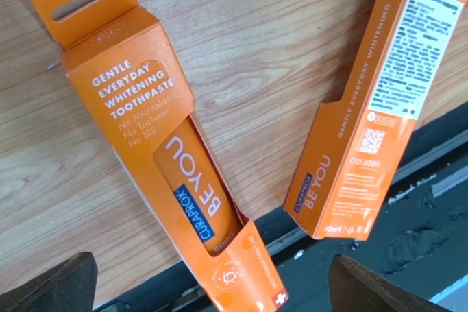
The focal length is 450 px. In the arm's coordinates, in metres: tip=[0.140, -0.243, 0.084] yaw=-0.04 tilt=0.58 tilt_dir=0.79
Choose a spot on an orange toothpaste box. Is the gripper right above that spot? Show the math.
Orange toothpaste box: pixel (120, 64)
Where the gripper would land: (169, 212)
Gap right in the image ≈ -0.016 m
Gap up in the image ≈ 0.060 m
Image right, in the arm's axes = (cos(yaw), sin(yaw)) = (cos(-0.04), sin(-0.04)) = (0.999, -0.040)
Image up, in the arm's axes = (-sin(yaw), cos(yaw)) = (0.040, 0.999)
Move = gap right × image right + gap up × image up = -0.016 × (0.999, -0.040) + 0.060 × (0.040, 0.999) = (-0.014, 0.061) m
Goal = tip + move = (0.140, -0.243) + (-0.014, 0.061) = (0.126, -0.182) m
Distance to move = √((-0.014)² + 0.061²) = 0.063 m
Lined up (within 0.02 m)? 0.063 ≥ 0.02, so no
